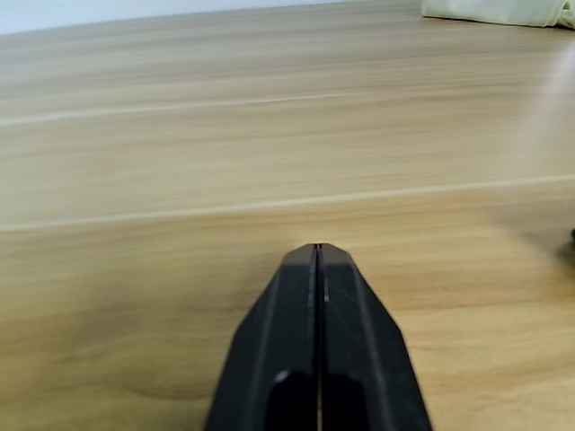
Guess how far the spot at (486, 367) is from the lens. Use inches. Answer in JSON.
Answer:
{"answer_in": 3.5}
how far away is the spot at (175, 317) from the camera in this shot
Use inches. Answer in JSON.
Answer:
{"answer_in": 4.0}
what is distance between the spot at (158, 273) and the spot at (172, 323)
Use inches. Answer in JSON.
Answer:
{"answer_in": 1.0}
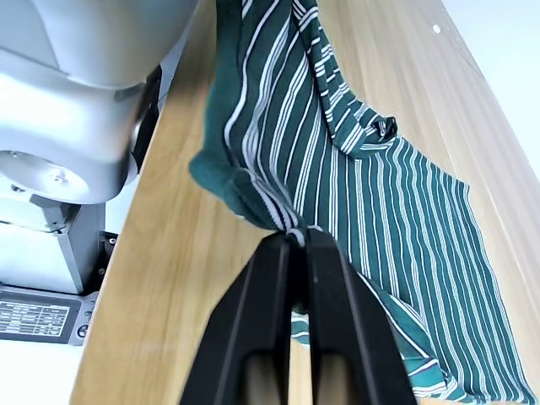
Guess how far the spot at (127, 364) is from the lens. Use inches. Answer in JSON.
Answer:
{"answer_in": 5.3}
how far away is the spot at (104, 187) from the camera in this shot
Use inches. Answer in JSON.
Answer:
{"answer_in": 8.0}
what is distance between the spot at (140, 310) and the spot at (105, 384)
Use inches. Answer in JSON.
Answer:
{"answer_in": 1.4}
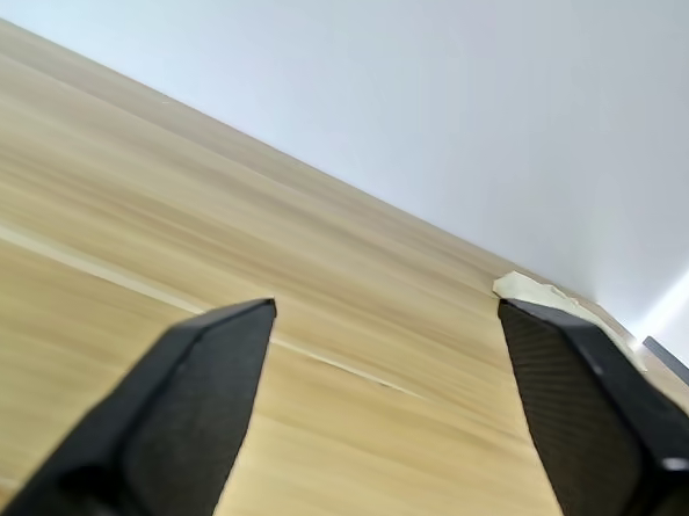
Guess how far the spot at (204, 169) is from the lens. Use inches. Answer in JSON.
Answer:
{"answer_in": 16.5}
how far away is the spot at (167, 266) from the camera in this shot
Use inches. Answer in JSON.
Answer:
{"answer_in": 10.1}
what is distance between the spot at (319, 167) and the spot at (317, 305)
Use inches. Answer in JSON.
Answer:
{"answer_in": 14.1}
